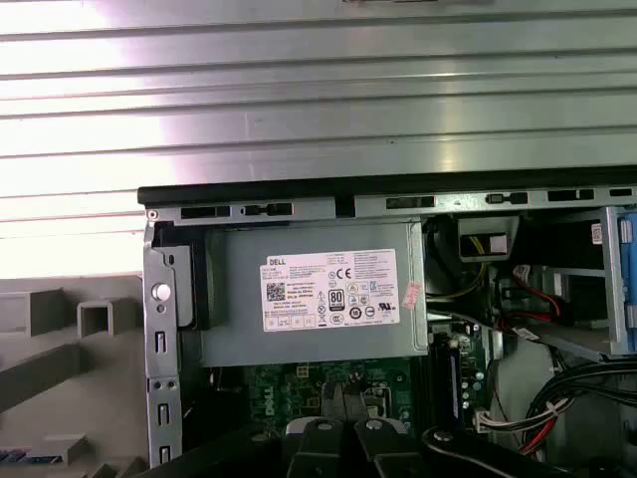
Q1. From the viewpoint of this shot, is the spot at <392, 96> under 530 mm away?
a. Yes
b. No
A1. a

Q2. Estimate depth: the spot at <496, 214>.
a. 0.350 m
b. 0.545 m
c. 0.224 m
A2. c

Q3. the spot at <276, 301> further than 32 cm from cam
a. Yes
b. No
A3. b

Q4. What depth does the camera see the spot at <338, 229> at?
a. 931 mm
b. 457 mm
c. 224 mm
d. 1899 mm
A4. c

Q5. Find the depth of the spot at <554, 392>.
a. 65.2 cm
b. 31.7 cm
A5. b

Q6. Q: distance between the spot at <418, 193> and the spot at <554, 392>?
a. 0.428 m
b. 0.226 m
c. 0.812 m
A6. b

